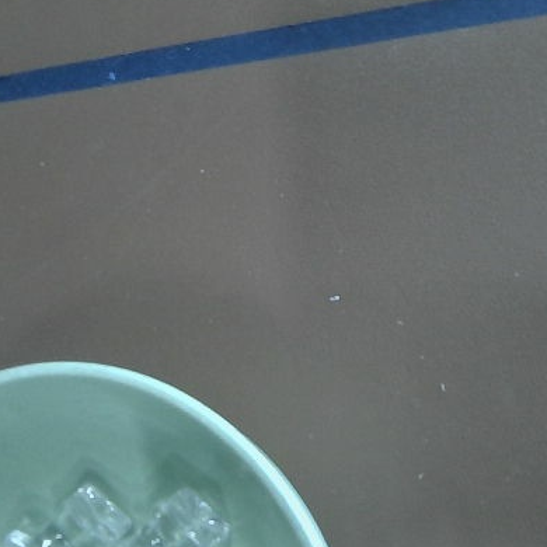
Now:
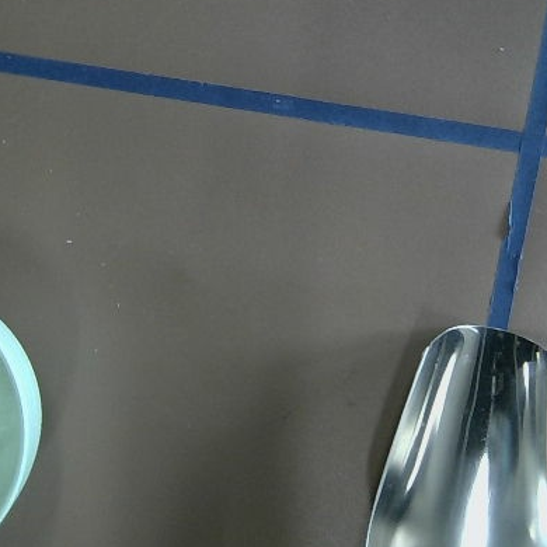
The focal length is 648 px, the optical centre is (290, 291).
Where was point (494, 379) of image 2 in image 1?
out of view
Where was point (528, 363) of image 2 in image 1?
out of view
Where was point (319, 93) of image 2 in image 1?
out of view
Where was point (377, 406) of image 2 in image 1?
out of view
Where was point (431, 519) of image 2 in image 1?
out of view
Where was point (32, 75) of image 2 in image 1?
[227, 62]
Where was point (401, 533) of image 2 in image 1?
out of view
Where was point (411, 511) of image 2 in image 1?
out of view
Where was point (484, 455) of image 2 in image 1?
out of view
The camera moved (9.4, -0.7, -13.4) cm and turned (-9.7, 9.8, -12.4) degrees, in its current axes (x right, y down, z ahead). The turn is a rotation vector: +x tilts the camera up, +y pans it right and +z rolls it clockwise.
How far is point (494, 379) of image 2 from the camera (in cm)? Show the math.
Same point in image 1: out of view, so can't triangulate
Estimated depth ≈ 30.2 cm
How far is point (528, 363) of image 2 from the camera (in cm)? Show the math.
Same point in image 1: out of view, so can't triangulate
Estimated depth ≈ 30.3 cm
